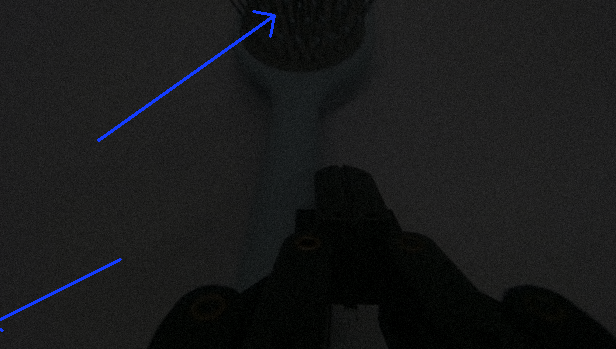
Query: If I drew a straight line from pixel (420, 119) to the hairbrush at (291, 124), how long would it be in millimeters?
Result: Roughly 68 millimetres in a straight line.
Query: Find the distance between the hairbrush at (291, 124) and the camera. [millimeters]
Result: It's roughly 124 millimetres from the lens.
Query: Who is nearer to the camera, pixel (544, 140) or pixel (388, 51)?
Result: Closer: pixel (544, 140)
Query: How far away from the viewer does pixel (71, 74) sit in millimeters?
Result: 171 millimetres.
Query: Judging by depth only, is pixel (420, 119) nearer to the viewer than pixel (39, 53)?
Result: Yes.
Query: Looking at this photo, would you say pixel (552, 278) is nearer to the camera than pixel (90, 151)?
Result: Yes.
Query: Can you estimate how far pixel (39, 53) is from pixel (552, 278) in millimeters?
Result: ~276 millimetres
